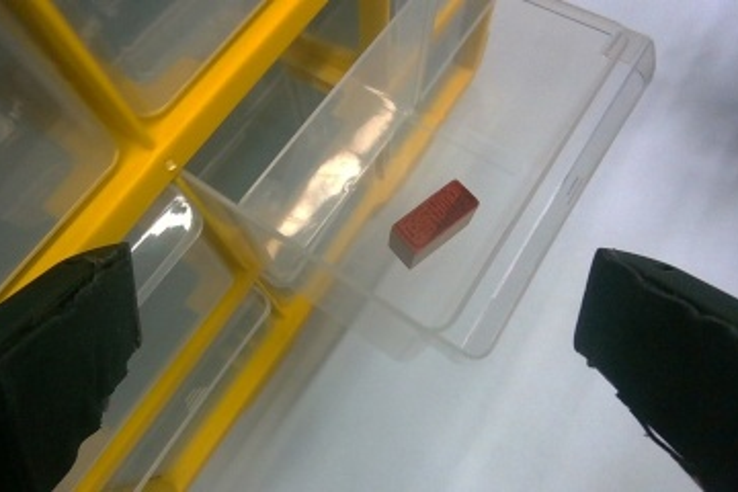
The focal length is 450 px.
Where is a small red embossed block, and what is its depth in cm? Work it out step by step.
Position in the image: (435, 220)
Edges: (396, 251), (469, 195)
Size in pixels = sqrt((469 - 396)^2 + (251 - 195)^2) = 92 px
Physical size: about 3.9 cm
Depth = focal length * physical size / size in pixels = 450 * 3.9 / 92 = 19.1 cm
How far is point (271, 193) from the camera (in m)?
0.151
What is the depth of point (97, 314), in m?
0.073
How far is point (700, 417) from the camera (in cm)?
6.5
